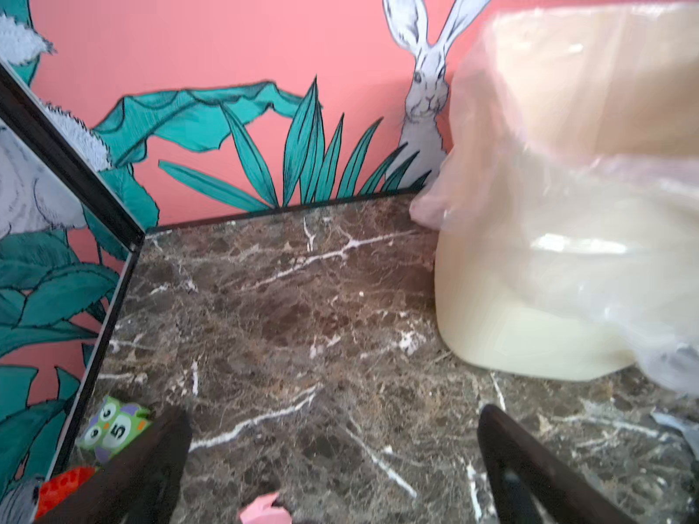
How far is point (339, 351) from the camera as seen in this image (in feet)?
1.214

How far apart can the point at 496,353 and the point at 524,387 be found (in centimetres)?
7.8

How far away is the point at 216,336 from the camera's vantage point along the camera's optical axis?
387 mm

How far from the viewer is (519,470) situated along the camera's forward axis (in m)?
0.079

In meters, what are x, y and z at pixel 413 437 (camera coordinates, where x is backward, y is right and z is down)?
(-0.317, 0.066, 0.171)

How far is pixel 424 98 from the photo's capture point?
0.444m

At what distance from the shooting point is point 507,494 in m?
0.085

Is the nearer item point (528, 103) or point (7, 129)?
point (528, 103)

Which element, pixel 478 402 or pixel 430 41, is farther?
pixel 430 41

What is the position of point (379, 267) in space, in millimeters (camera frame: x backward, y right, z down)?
(-437, 42, 6)

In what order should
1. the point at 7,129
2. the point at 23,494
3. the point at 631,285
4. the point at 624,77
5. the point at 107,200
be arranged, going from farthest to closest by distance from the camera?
the point at 107,200, the point at 7,129, the point at 23,494, the point at 624,77, the point at 631,285

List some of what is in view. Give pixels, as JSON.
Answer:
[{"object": "pink scrap", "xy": [265, 510]}]

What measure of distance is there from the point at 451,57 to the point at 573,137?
193 mm

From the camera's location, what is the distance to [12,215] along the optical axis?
0.336 metres

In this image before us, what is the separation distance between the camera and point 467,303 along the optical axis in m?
0.269

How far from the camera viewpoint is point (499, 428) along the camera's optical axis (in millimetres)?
87

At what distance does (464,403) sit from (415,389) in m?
0.052

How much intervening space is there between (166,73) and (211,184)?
165mm
